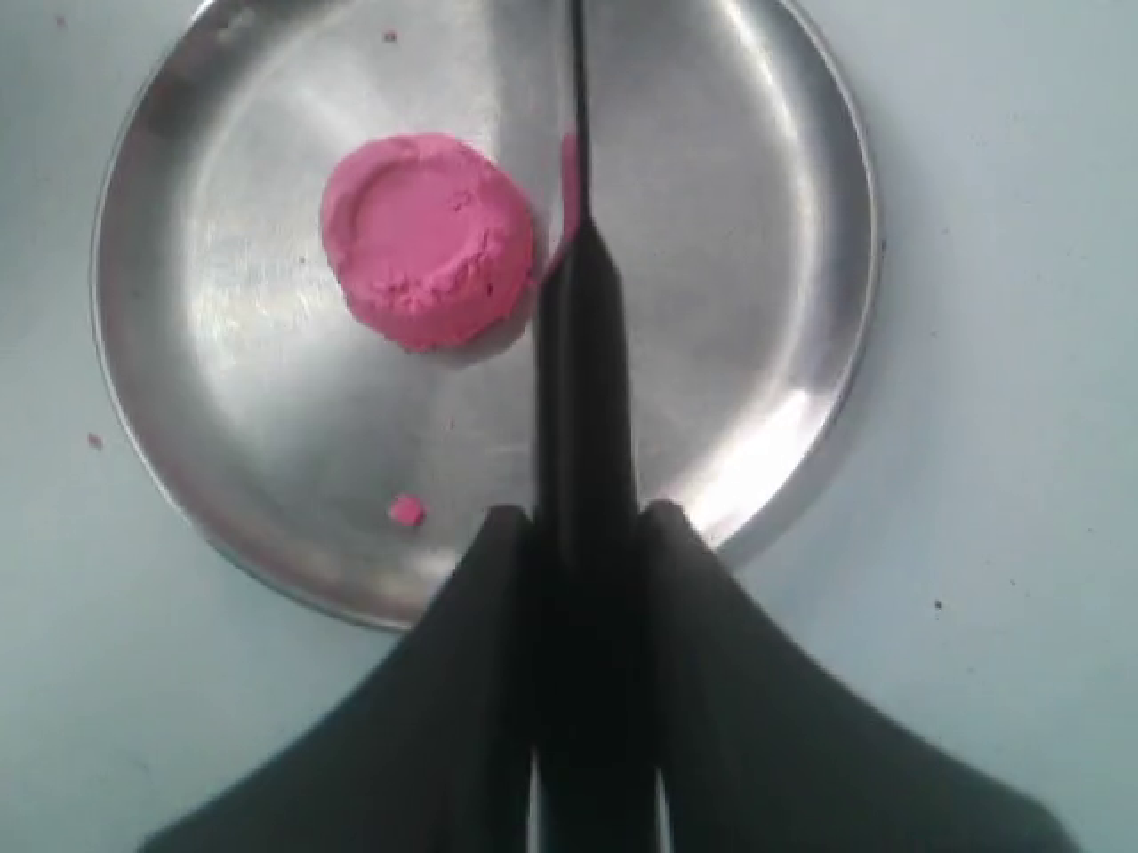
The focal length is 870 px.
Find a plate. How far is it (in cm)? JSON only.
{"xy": [747, 269], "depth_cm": 29.5}
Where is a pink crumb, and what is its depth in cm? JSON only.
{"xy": [406, 514], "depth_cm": 29.0}
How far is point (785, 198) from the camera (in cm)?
29.7
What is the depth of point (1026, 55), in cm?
30.7
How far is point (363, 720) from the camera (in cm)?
7.4
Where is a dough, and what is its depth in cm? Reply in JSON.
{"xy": [427, 239], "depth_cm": 28.3}
